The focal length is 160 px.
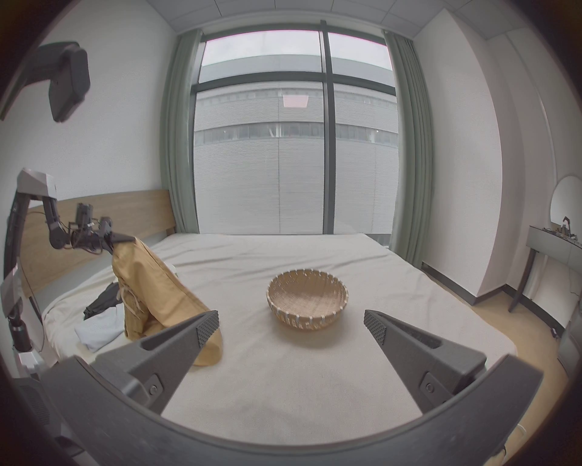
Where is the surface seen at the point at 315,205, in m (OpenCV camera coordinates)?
(0.251, -0.287, 1.572)

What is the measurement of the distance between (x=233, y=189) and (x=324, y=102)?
128.4cm

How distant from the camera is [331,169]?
53.25 inches

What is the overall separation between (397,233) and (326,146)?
1105 millimetres

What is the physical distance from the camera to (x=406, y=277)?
673 millimetres

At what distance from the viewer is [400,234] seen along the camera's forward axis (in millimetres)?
1371

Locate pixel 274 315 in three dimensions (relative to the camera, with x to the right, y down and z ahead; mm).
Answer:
(-56, 274, 494)

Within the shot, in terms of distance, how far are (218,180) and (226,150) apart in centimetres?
30.8

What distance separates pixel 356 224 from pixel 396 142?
3.128 feet

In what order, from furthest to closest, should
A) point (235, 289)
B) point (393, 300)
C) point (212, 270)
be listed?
point (212, 270) → point (235, 289) → point (393, 300)

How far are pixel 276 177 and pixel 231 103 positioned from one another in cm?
95.7

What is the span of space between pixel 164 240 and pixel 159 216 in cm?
22.9

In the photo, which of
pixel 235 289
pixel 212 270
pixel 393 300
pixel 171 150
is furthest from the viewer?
pixel 171 150

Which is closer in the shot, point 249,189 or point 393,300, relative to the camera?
point 393,300

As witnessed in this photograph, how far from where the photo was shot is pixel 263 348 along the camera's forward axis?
0.368 metres

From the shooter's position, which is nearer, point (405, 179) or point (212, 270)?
point (212, 270)

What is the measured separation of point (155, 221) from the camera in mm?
1158

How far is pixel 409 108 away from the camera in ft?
3.455

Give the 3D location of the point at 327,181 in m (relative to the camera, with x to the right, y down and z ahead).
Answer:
(0.350, -0.490, 1.418)

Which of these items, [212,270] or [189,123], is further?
[189,123]

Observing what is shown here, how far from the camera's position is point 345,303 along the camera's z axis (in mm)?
437

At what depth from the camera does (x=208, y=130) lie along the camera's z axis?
135.1 cm

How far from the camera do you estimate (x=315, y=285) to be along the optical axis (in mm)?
625
